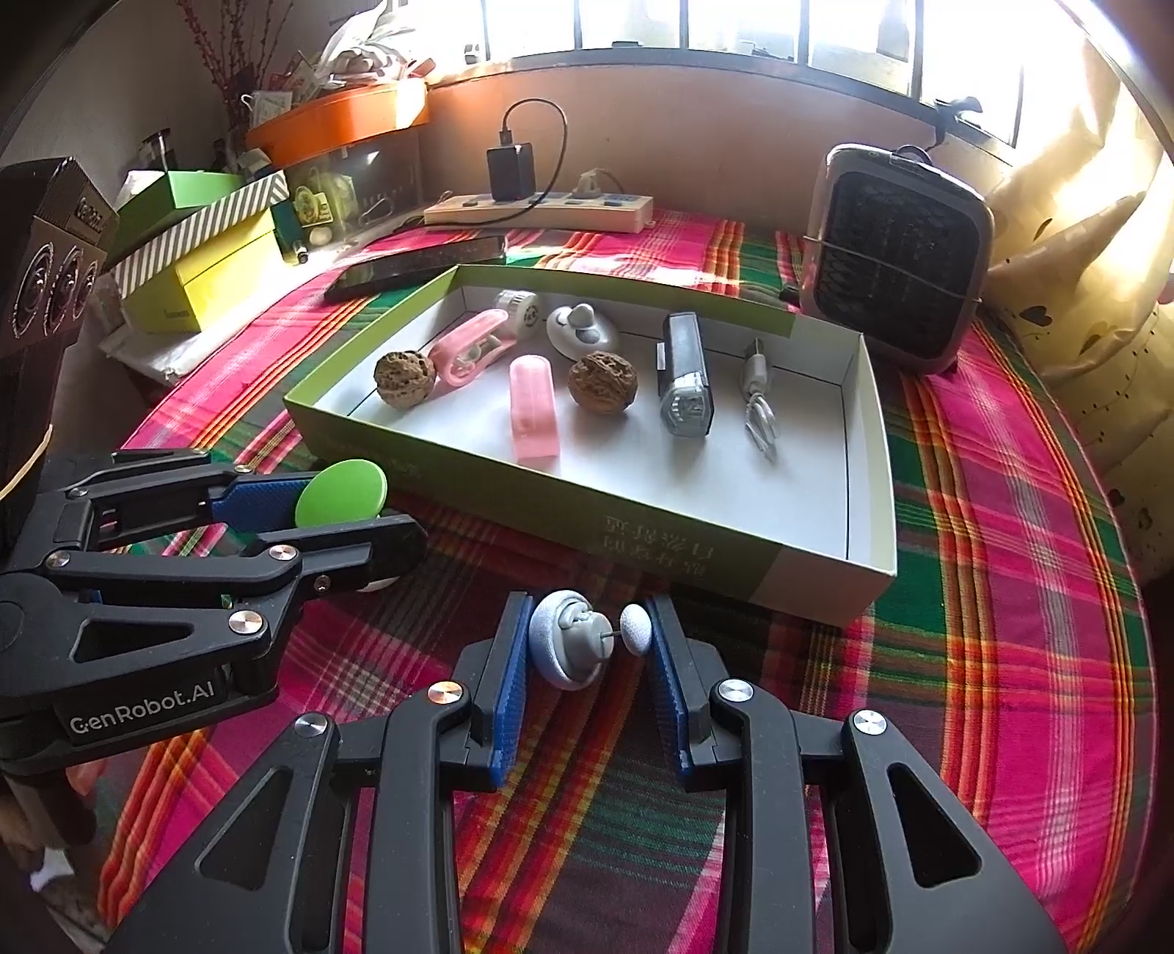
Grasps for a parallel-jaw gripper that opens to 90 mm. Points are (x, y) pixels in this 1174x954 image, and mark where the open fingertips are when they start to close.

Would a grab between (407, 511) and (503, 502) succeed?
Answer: No

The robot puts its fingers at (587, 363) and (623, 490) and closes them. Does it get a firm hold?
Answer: No

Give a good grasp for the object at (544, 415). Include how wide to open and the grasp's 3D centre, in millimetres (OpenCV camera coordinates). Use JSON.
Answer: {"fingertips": [[490, 430], [582, 420]], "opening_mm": 40, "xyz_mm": [-20, -28, 190]}

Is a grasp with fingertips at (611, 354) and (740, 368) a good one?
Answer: Yes

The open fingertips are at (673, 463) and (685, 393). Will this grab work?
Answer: No

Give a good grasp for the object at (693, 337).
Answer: [[628, 373], [725, 384]]

